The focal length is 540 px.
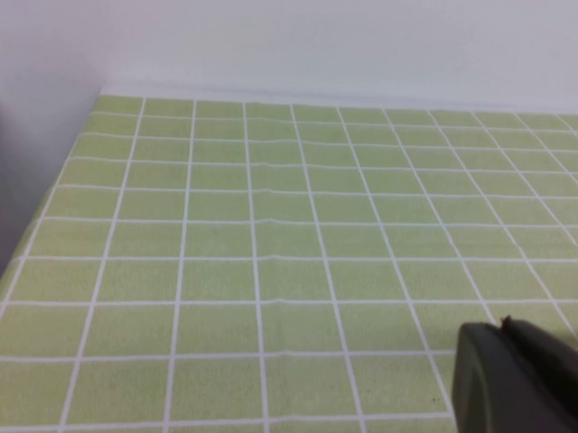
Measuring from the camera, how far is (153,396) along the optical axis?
315 mm

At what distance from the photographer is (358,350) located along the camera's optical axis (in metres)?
0.358

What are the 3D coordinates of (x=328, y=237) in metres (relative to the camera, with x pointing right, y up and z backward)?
(0.036, -0.012, -0.455)

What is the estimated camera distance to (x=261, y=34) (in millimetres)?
645

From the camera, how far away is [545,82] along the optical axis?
2.356ft

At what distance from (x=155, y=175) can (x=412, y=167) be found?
0.260 meters

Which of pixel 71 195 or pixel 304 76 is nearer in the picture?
pixel 71 195

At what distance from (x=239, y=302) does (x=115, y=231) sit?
0.125m

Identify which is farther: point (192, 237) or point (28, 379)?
point (192, 237)

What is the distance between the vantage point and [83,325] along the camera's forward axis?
0.353 meters

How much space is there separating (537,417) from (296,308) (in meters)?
0.311

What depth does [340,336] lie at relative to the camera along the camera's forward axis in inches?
14.43

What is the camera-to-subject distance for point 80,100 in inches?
26.56

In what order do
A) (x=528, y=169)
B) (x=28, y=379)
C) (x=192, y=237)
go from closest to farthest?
(x=28, y=379)
(x=192, y=237)
(x=528, y=169)

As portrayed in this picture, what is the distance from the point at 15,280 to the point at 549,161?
1.778 feet

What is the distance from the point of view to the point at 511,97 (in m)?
0.726

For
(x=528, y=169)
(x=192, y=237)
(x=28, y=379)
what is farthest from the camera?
(x=528, y=169)

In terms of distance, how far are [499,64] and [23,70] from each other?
58.2cm

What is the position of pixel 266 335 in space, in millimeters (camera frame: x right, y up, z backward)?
(-13, -74, -361)

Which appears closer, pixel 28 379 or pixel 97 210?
pixel 28 379

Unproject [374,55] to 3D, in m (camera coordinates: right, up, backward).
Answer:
(0.109, 0.207, -0.673)

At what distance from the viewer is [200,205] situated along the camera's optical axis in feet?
1.562

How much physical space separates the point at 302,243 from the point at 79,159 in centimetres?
23.4
